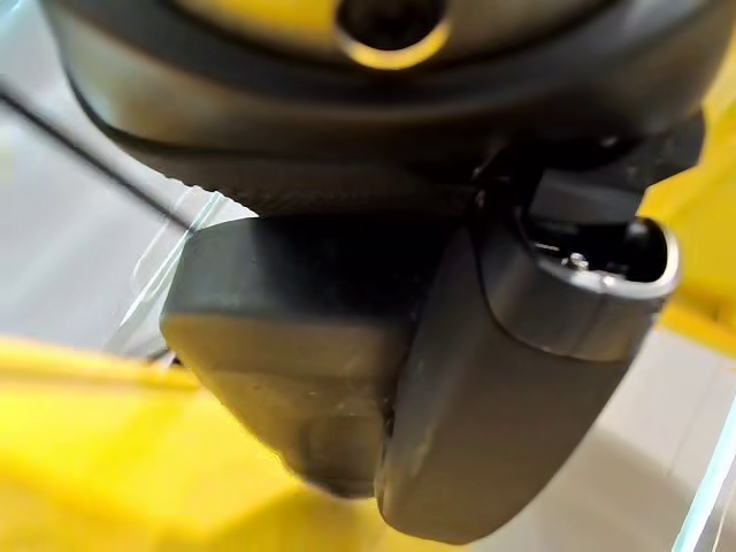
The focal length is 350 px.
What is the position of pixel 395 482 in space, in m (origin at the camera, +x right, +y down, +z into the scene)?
(0.003, 0.049, 0.088)

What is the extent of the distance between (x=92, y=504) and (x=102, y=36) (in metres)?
0.136

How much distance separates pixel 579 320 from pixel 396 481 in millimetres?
62

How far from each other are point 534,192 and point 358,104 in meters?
0.029

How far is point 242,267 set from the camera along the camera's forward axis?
81 mm

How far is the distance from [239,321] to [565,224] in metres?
0.067

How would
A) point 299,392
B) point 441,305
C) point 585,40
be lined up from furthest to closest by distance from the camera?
point 299,392
point 441,305
point 585,40

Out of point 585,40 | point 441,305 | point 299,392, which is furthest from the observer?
point 299,392

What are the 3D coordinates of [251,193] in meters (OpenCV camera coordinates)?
(-0.025, -0.018, 0.066)

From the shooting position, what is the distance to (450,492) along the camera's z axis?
0.083m

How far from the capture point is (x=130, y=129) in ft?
0.186

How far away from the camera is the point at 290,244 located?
0.264 feet

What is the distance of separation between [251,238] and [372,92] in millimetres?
50

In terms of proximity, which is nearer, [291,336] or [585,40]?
[585,40]

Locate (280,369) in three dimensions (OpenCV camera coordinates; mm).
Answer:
(-25, 19, 84)

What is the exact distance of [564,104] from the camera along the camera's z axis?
4.5 cm

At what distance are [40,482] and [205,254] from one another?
9.9cm

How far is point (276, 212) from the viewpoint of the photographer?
0.079 metres

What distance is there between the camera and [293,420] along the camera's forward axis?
99mm

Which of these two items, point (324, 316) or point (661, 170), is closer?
point (661, 170)

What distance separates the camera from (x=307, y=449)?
0.364 ft

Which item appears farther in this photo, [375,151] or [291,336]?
[291,336]

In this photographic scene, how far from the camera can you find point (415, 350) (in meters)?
0.072
